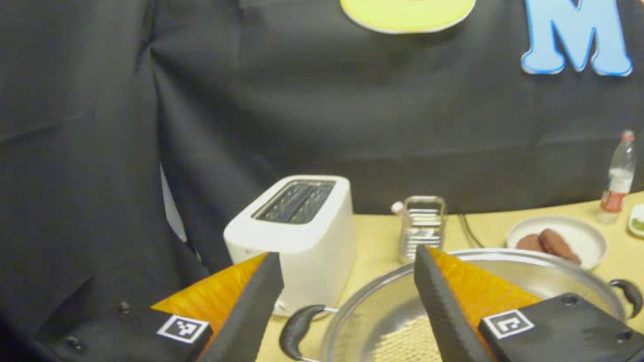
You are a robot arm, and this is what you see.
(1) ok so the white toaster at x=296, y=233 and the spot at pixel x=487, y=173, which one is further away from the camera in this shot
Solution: spot at pixel x=487, y=173
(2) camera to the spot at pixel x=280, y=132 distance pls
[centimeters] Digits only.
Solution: 62.7
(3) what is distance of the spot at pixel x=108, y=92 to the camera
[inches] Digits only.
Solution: 19.3
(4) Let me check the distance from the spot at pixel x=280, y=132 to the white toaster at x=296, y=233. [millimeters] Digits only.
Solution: 377
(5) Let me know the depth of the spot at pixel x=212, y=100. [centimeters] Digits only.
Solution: 63.6
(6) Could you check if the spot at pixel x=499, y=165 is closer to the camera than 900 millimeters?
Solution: Yes
